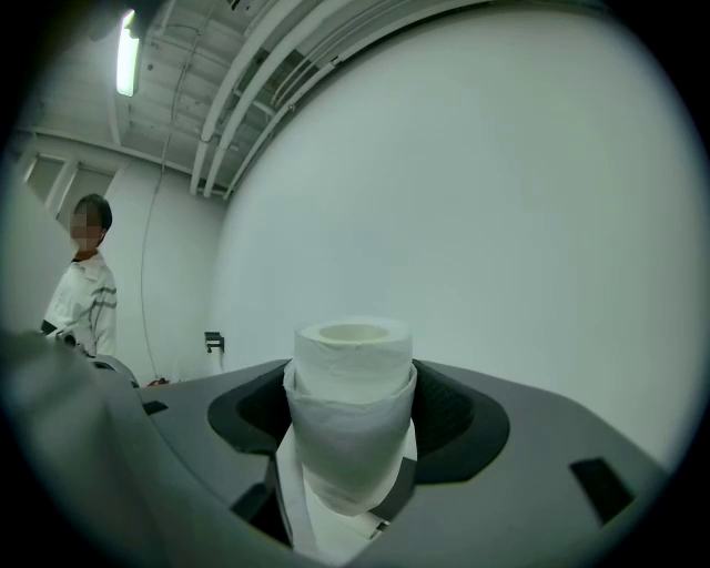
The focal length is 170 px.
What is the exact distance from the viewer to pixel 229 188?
57.06 inches

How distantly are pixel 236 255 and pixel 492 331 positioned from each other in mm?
1056

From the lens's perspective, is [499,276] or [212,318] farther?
[212,318]

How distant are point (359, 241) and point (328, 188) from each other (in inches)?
7.30

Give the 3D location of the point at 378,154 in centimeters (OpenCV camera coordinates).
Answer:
(4.6, -24.4, 27.7)

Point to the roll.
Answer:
(353, 382)

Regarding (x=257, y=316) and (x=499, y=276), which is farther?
(x=257, y=316)

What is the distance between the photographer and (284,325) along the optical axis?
0.371 meters

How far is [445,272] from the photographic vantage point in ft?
0.589

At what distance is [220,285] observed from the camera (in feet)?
3.465

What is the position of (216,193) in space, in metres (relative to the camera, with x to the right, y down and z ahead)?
(-1.763, -1.118, 1.634)

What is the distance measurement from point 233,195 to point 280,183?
1.572 m

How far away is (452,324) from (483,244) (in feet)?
0.311

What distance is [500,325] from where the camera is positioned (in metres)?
0.134

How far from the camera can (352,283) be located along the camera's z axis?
0.263 m

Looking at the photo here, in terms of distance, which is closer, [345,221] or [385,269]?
[385,269]

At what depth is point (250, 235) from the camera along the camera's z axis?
696 mm

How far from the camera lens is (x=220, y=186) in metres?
1.536
